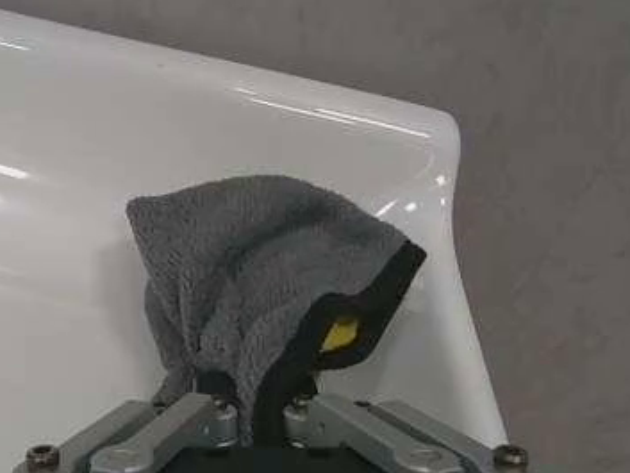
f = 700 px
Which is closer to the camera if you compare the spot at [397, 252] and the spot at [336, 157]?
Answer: the spot at [397, 252]
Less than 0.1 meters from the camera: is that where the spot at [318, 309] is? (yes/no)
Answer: no
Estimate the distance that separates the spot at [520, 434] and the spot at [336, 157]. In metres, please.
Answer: ~0.275 meters
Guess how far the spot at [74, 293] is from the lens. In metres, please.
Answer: ~0.247 meters
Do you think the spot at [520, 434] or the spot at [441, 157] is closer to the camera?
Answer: the spot at [441, 157]
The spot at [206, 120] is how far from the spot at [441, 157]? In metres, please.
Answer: ~0.093 meters
